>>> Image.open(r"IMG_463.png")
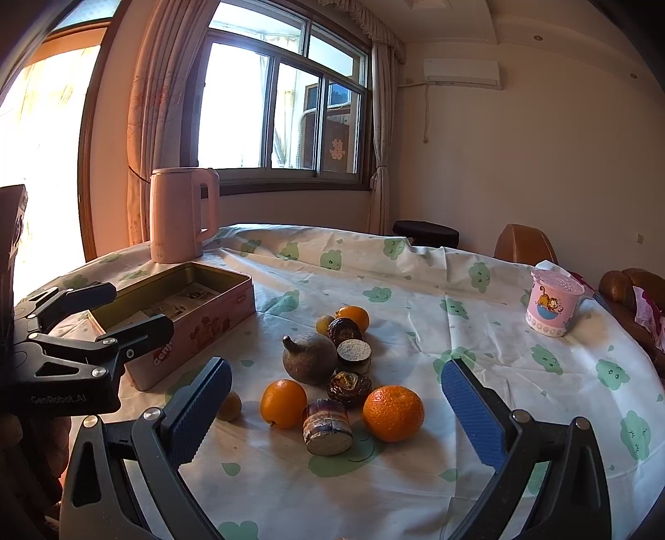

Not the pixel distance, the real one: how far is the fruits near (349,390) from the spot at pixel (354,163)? From the fruits near (349,390) to the spot at pixel (354,163) it is 2400 mm.
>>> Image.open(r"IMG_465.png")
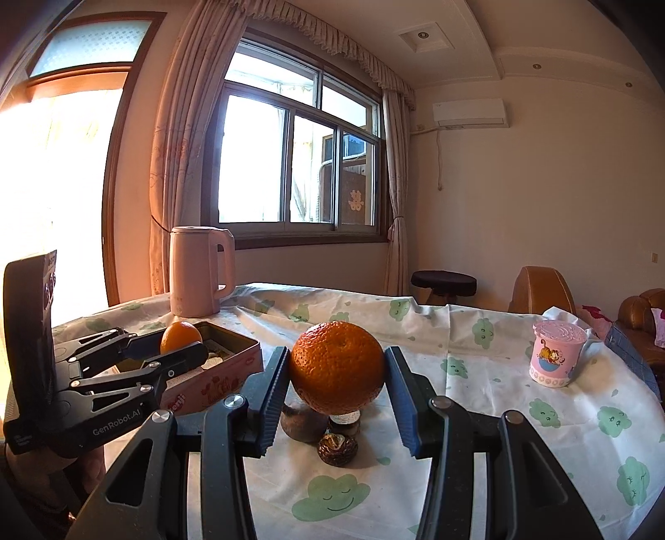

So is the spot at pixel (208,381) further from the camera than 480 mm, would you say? No.
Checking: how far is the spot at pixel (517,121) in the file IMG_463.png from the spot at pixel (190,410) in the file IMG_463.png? Measured in 3D, the distance from the spot at pixel (517,121) in the file IMG_463.png to the spot at pixel (190,410) in the file IMG_463.png is 2780 mm.
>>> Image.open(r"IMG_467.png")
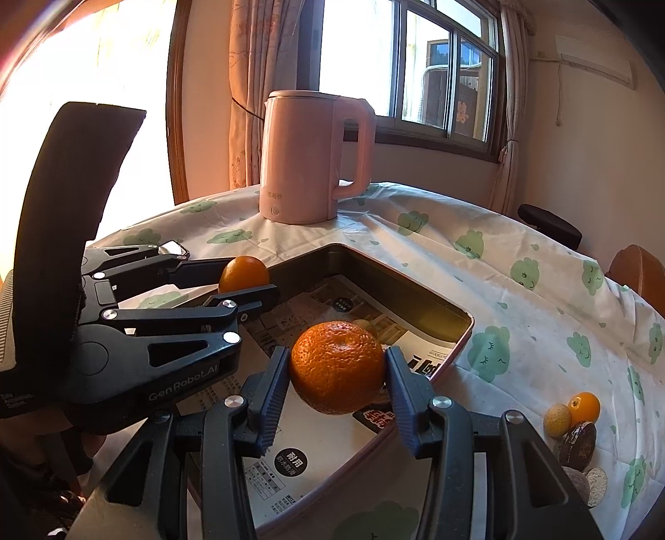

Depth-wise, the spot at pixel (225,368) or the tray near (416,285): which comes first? Comparing the spot at pixel (225,368) with the tray near (416,285), the nearer to the camera is the spot at pixel (225,368).
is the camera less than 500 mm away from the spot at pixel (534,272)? Yes.
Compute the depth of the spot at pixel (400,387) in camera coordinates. From the lens, the spot at pixel (400,387) is about 86 mm away.
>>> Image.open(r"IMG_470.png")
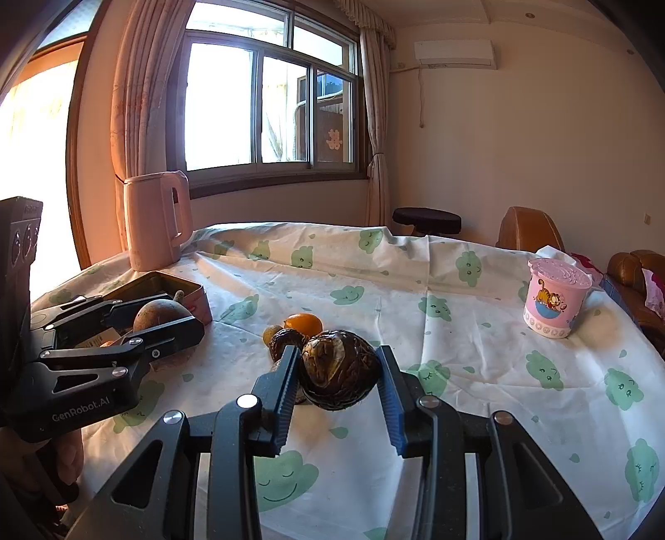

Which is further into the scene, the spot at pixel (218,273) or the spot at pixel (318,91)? Of the two, the spot at pixel (218,273) and the spot at pixel (318,91), the farther is the spot at pixel (318,91).
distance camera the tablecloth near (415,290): The photo places the tablecloth near (415,290) at a depth of 373 mm.
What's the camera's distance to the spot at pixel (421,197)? The distance from the camera to the spot at pixel (421,197) is 2352 mm.
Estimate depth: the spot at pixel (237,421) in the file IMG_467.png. Relative to the camera, the spot at pixel (237,421) in the file IMG_467.png sits at a depth of 69 mm.
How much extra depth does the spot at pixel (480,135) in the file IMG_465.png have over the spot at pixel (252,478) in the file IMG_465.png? With the spot at pixel (252,478) in the file IMG_465.png set to zero depth, the spot at pixel (480,135) in the file IMG_465.png sits at 1762 mm.
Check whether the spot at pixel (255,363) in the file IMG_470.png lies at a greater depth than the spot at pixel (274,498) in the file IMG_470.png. Yes.
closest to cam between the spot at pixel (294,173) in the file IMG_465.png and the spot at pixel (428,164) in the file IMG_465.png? Of the spot at pixel (294,173) in the file IMG_465.png and the spot at pixel (428,164) in the file IMG_465.png, the one in front from the camera's view is the spot at pixel (294,173) in the file IMG_465.png.
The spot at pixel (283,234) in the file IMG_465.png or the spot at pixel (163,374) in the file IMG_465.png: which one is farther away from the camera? Out of the spot at pixel (283,234) in the file IMG_465.png and the spot at pixel (163,374) in the file IMG_465.png, the one further from the camera is the spot at pixel (283,234) in the file IMG_465.png.
